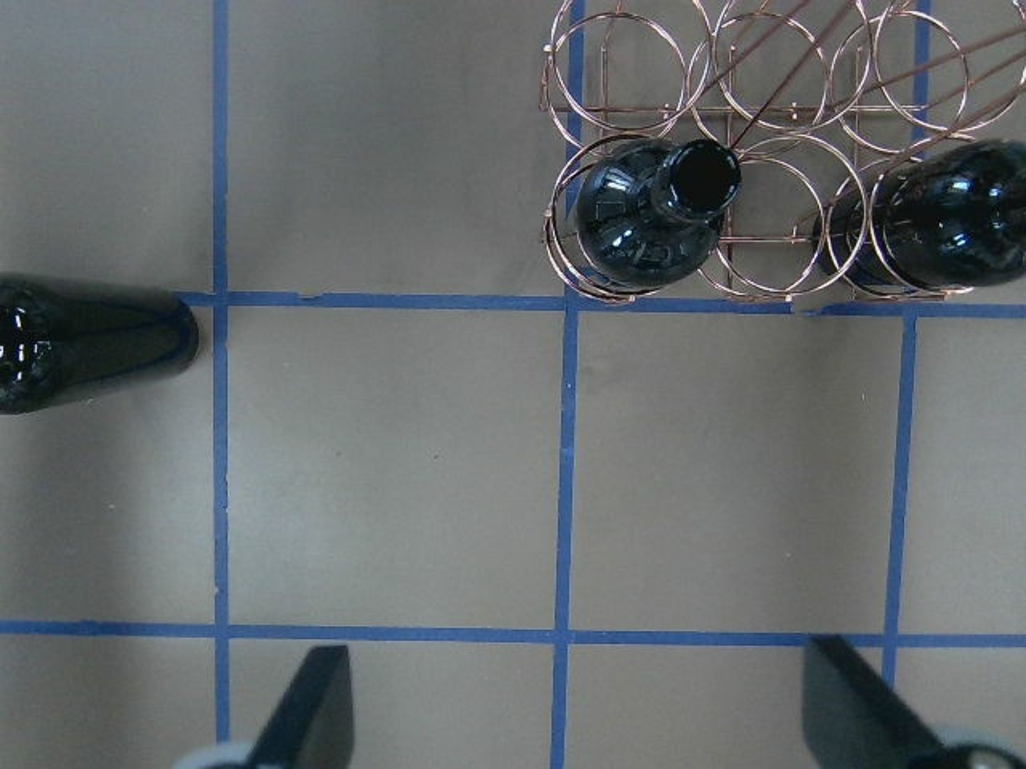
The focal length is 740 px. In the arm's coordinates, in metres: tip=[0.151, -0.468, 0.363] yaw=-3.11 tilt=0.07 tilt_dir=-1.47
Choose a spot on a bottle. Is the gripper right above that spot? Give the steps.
Bottle: at (661, 233)
Where the gripper would land: (538, 456)
Offset right in the image ~ 0.052 m
Offset up in the image ~ 0.121 m
Image right, in the arm's axes = (cos(yaw), sin(yaw)) = (cos(-3.11), sin(-3.11)) = (-1.000, -0.032)
Image up, in the arm's axes = (-sin(yaw), cos(yaw)) = (0.032, -1.000)
Move = offset right * image right + offset up * image up = 0.052 * (-1.000, -0.032) + 0.121 * (0.032, -1.000) = (-0.048, -0.123) m
New position = tip + move = (0.151, -0.468) + (-0.048, -0.123) = (0.103, -0.591) m
Length of the move = sqrt((-0.048)**2 + (-0.123)**2) = 0.132 m
Lined up (within 0.02 m)? 0.132 >= 0.02, so no
